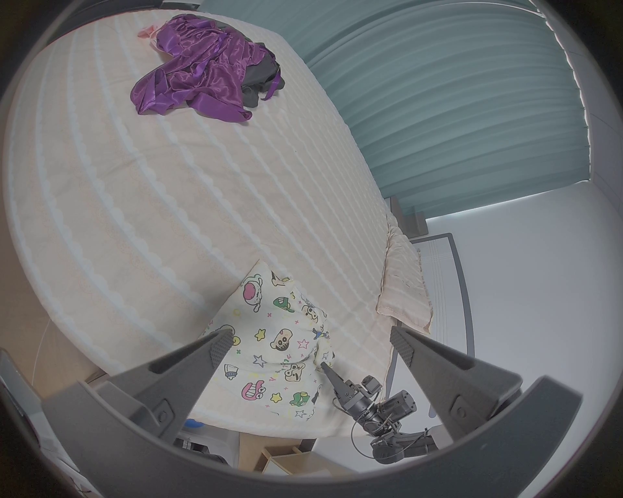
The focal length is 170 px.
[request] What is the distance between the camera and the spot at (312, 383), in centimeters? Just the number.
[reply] 31.0
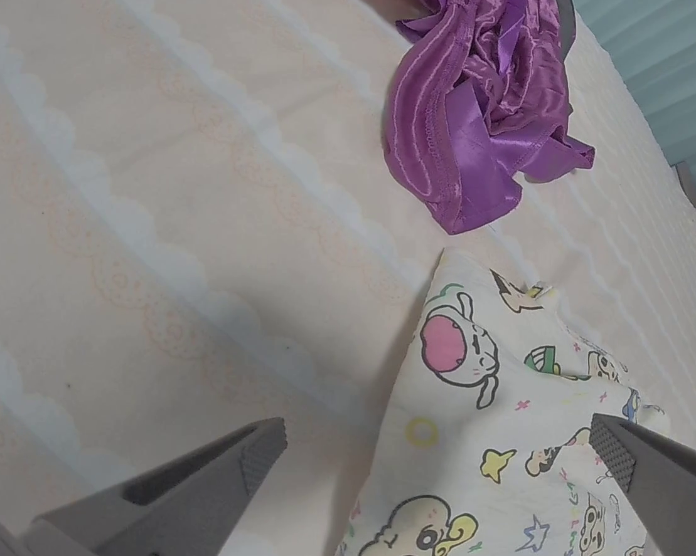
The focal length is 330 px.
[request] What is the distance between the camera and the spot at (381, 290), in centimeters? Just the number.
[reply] 16.4
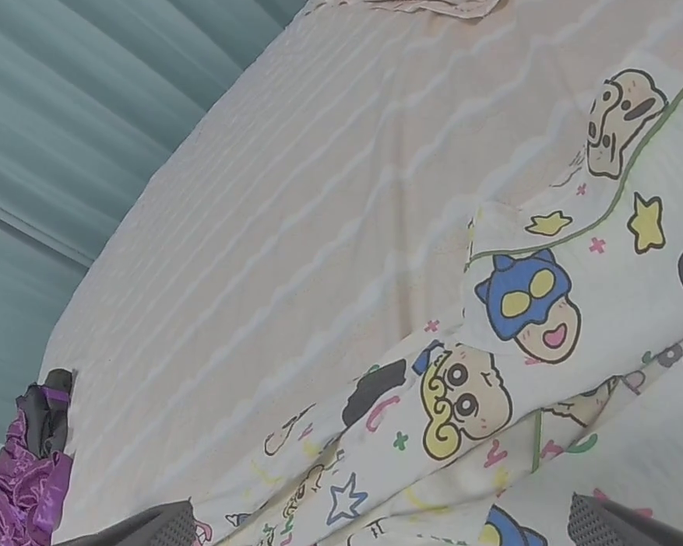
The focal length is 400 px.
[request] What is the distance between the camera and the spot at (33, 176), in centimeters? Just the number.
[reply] 132.9
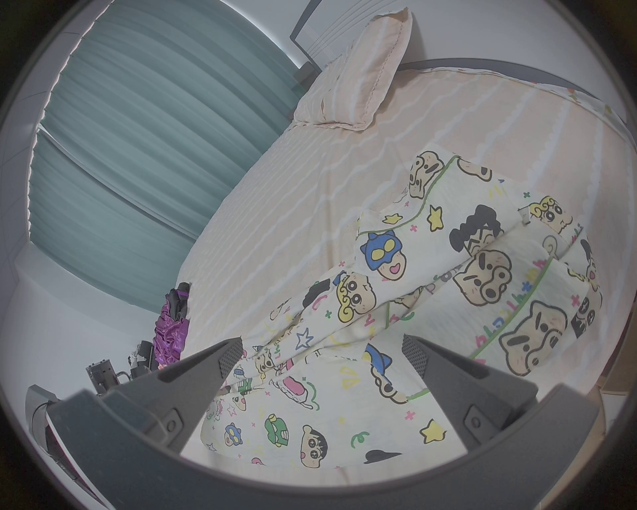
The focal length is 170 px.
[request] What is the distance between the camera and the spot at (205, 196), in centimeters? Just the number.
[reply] 130.5
